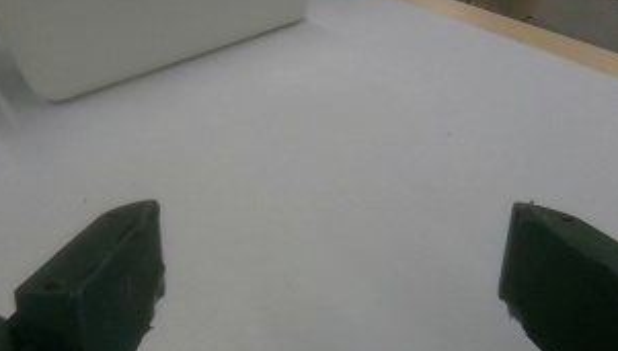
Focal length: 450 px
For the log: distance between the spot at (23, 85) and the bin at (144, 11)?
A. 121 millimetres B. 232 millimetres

A.

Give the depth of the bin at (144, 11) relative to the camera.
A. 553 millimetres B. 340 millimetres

B.

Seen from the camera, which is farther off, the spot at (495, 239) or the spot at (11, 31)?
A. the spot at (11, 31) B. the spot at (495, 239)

A.

